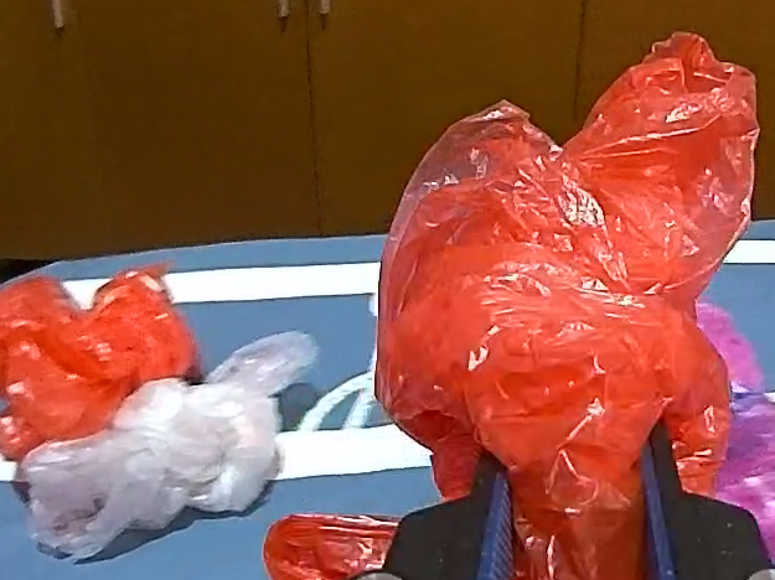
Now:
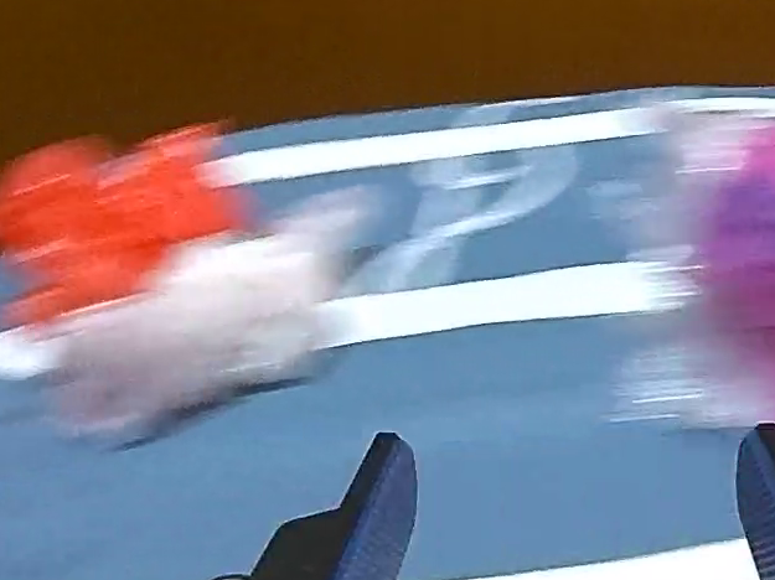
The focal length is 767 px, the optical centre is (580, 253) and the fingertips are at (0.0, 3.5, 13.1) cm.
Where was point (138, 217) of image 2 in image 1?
[103, 357]
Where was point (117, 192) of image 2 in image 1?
[85, 333]
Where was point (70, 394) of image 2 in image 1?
[40, 509]
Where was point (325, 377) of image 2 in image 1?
[270, 507]
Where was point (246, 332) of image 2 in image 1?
[197, 468]
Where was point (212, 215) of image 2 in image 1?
[171, 359]
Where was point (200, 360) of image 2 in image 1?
[157, 489]
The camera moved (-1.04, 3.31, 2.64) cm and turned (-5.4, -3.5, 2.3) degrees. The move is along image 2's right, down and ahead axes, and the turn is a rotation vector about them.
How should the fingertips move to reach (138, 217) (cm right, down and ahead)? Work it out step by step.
Same point in image 1: (103, 357)
Lens distortion: too large to triangulate
Depth ~ 21.9 cm
Right of the camera ~ -14.3 cm
Down from the camera ~ -1.2 cm
From the fingertips = (right, down, depth) - fingertips = (-14.3, -1.2, 21.9) - (0.0, 3.5, 13.1) = (-14.3, -4.7, 8.8) cm
Would the fingertips close on that exact spot? no
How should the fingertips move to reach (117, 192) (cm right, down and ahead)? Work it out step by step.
Same point in image 1: (85, 333)
Lens distortion: too large to triangulate
Depth ~ 21.7 cm
Right of the camera ~ -15.1 cm
Down from the camera ~ -2.0 cm
From the fingertips = (right, down, depth) - fingertips = (-15.1, -2.0, 21.7) - (0.0, 3.5, 13.1) = (-15.1, -5.5, 8.6) cm
Would the fingertips close on that exact spot? no
